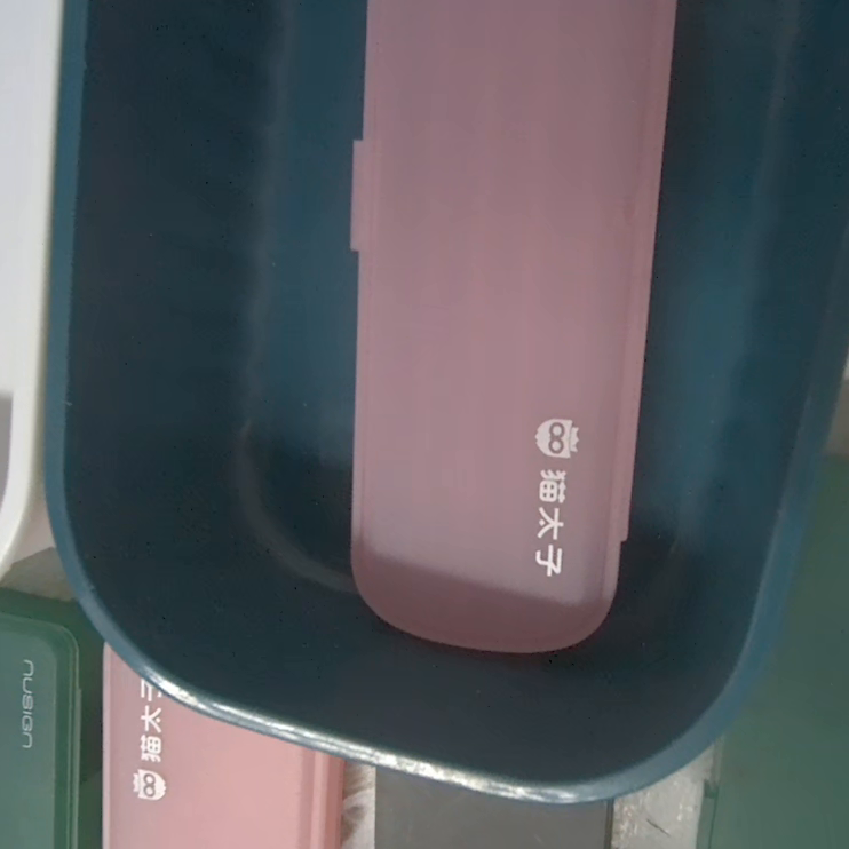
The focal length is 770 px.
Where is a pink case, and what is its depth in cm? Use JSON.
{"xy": [504, 243], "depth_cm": 18.9}
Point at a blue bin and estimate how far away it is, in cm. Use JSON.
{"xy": [195, 243], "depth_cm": 19.7}
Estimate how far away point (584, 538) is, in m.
0.197
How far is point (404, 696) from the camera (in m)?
0.189
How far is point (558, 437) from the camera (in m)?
0.194
